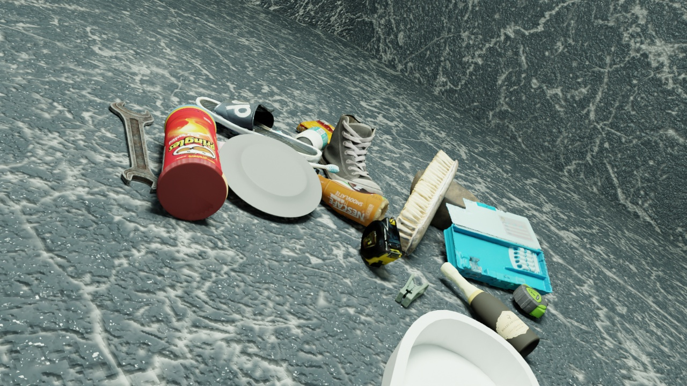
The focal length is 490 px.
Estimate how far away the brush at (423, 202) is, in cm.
90.7
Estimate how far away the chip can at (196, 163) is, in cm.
70.4
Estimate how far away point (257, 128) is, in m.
0.92
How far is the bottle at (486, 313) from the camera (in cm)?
76.2
